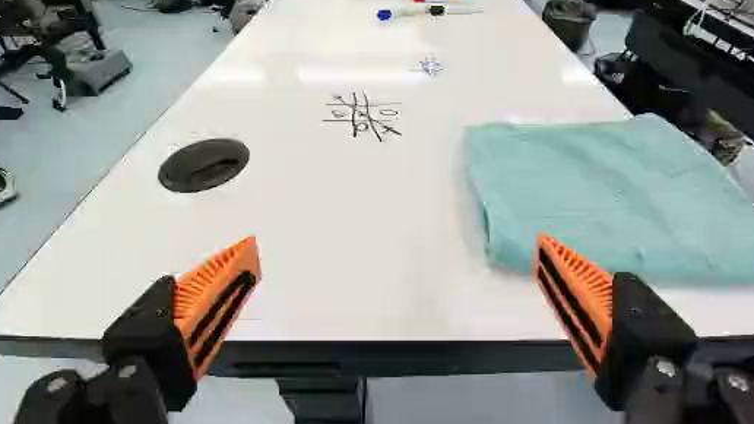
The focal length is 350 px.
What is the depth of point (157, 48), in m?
2.437
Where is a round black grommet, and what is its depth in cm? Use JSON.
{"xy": [205, 165], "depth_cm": 36.7}
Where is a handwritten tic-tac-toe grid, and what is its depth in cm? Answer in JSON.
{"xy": [361, 114], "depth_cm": 44.6}
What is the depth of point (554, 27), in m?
2.052
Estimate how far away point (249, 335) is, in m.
0.233
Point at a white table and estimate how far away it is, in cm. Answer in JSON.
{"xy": [336, 228], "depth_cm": 30.3}
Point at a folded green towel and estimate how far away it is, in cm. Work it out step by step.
Pixel: (612, 190)
Opposite edges: (477, 200), (751, 200)
Apparent span = 751 - 477 = 274 px
True span ≈ 23.6 cm
Depth = focal length · true span / apparent span = 350 · 23.6 / 274 = 30.1 cm
